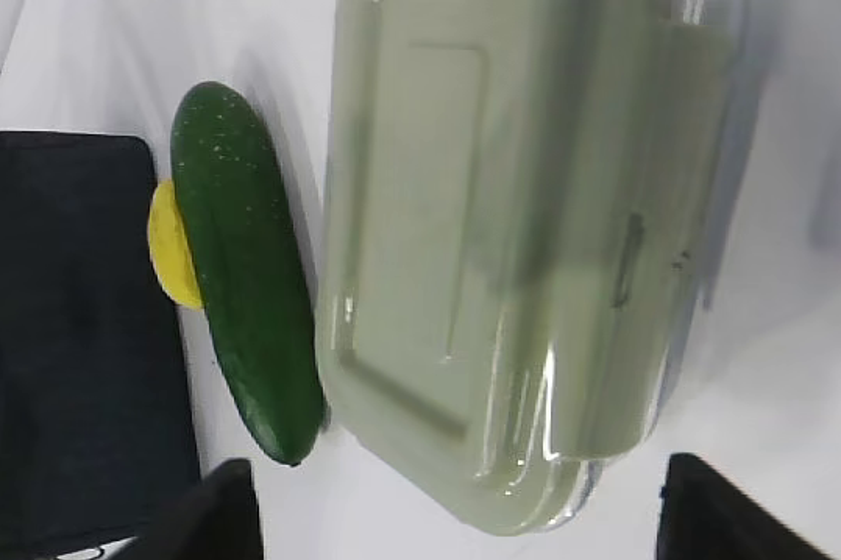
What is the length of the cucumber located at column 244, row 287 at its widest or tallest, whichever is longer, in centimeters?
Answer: 17.3 centimeters
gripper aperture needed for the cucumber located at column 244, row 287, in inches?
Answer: 1.7 inches
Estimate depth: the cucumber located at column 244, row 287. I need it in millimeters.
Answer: 319 millimeters
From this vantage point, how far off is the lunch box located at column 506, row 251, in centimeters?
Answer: 15.6 centimeters
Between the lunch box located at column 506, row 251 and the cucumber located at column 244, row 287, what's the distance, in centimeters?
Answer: 19.1 centimeters
